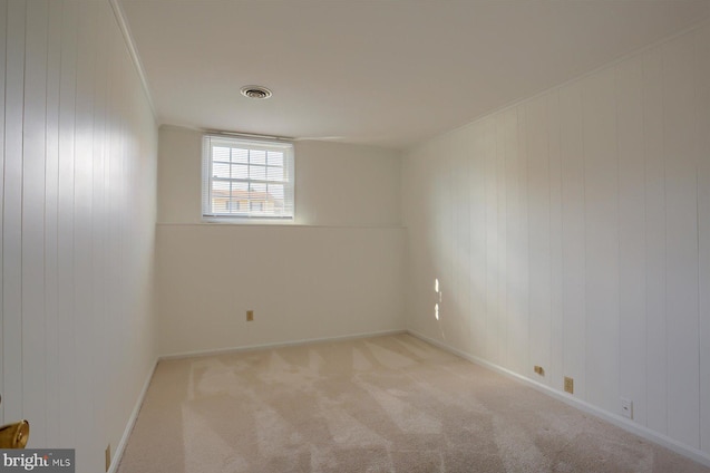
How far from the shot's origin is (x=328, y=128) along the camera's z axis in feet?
12.9

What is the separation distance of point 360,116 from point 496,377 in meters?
2.81

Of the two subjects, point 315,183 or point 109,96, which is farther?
point 315,183

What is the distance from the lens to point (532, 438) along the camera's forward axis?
2.21 meters

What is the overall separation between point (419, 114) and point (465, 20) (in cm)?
149

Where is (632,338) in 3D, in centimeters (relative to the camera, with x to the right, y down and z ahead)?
(183, 67, 232)

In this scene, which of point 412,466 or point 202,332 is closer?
point 412,466

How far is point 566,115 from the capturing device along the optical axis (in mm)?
2713

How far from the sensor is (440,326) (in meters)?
4.12

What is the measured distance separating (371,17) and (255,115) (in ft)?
6.17

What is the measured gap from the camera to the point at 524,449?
2.11 meters

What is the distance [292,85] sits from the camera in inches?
109

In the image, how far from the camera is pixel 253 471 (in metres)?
1.92

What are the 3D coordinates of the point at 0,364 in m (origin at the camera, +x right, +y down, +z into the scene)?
(-0.85, 0.31, 0.84)

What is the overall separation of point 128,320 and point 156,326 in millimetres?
1513

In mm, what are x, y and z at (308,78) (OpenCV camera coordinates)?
(-354, -1193, 2656)

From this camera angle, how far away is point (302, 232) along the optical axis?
4.27 metres

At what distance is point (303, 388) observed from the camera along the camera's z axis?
9.76 ft

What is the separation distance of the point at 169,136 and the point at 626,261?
14.2ft

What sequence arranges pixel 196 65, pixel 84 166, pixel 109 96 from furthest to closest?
pixel 196 65 → pixel 109 96 → pixel 84 166

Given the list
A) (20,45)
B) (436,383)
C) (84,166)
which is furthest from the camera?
(436,383)

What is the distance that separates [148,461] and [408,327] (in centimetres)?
334

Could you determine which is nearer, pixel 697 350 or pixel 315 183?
pixel 697 350
